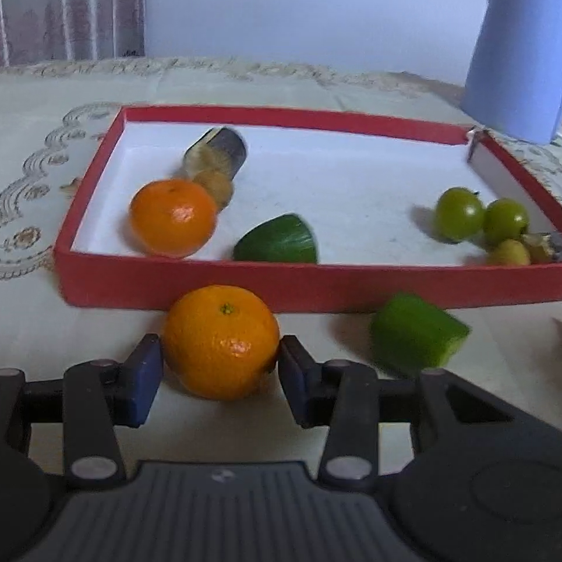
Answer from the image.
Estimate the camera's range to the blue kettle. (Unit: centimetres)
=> about 43.2 centimetres
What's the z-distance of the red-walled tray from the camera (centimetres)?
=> about 31.1 centimetres
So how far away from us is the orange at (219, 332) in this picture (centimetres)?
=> about 13.1 centimetres
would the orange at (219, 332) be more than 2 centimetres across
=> yep
